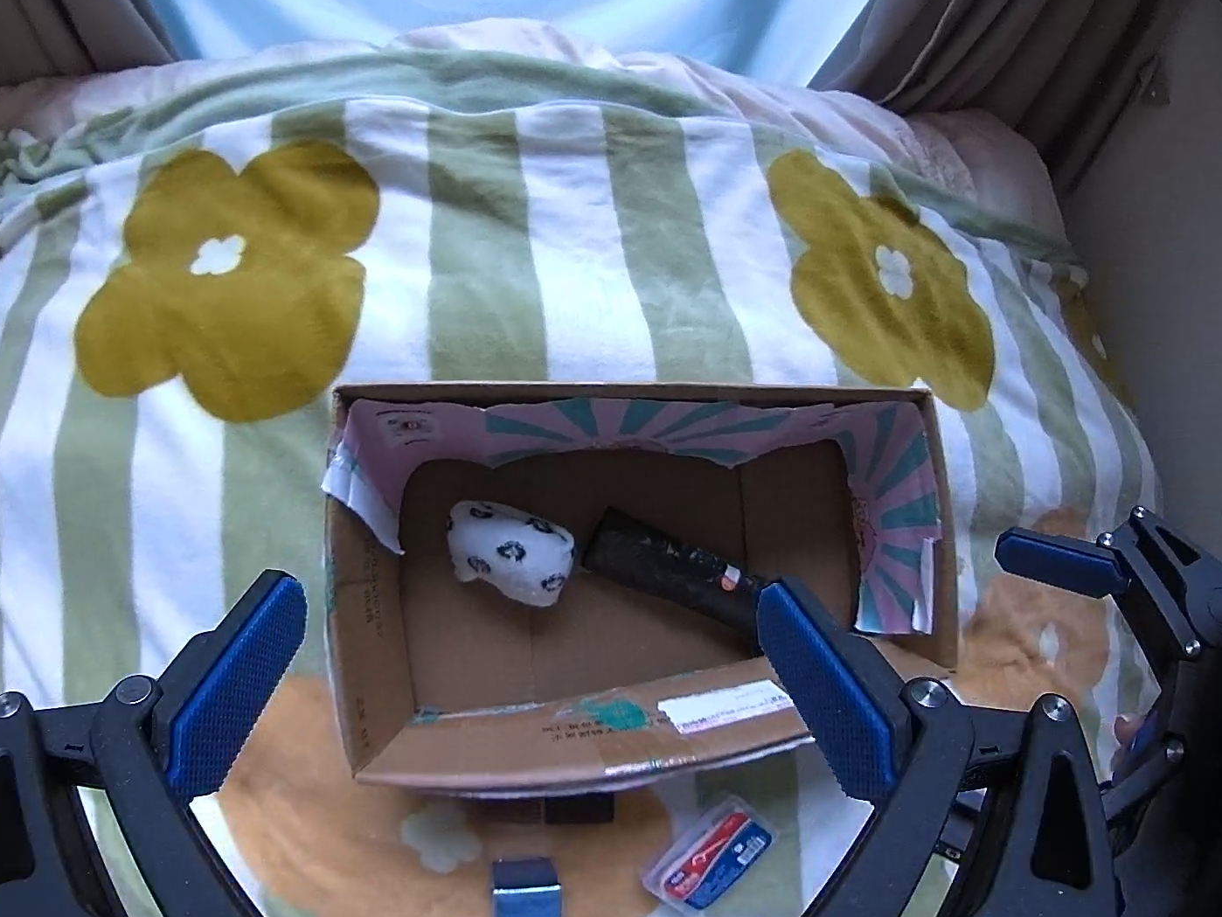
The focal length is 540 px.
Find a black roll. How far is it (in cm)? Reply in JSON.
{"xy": [665, 573], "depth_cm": 30.2}
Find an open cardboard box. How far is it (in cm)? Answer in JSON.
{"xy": [621, 395], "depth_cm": 25.0}
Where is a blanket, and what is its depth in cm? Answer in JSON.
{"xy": [227, 459], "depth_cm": 31.5}
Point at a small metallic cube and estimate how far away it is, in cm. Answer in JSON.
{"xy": [524, 894], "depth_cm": 22.1}
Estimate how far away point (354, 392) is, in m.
0.237
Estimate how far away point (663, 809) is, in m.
0.277
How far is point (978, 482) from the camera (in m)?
0.342
